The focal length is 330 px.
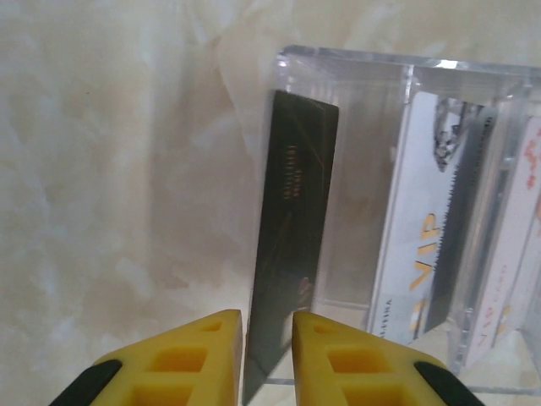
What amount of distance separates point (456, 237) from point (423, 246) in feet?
0.070

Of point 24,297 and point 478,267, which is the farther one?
point 24,297

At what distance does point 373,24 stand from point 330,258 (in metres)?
0.104

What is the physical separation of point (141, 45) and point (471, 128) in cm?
14.1

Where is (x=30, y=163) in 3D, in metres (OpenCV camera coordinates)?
(-0.125, -0.022, 0.175)

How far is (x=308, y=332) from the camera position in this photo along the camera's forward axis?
76mm

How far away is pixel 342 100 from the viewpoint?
0.471 ft

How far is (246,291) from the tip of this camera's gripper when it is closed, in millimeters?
80

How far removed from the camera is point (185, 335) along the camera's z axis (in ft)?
0.243

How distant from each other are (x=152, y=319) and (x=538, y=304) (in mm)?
193

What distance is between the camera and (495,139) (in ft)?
0.337

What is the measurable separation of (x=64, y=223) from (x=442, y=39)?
0.665ft

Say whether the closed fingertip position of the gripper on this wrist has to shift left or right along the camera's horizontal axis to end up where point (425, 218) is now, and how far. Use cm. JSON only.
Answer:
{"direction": "right", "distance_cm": 5.1}

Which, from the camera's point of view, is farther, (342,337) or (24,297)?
(24,297)

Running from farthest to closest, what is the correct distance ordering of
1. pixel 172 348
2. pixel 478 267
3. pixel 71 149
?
pixel 71 149, pixel 478 267, pixel 172 348

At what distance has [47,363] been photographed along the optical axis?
20.6 cm

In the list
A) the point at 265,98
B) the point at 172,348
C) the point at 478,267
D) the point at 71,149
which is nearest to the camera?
the point at 172,348

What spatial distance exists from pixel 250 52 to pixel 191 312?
5.29 inches

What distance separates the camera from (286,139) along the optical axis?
0.085 metres

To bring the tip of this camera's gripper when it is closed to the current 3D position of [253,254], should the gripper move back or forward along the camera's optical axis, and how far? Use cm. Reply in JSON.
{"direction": "forward", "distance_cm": 7.4}

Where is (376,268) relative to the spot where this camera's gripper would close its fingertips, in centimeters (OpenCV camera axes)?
(3.3, -1.6, 0.6)

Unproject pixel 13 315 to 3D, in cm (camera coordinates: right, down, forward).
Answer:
(-15.4, 6.7, 20.1)

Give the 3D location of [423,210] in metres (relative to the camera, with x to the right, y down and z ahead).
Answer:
(0.050, 0.001, 0.104)

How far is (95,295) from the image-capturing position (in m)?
0.188

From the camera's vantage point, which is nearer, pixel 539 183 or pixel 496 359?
pixel 539 183

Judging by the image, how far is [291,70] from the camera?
0.144m

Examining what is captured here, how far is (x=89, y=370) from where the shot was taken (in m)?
0.061
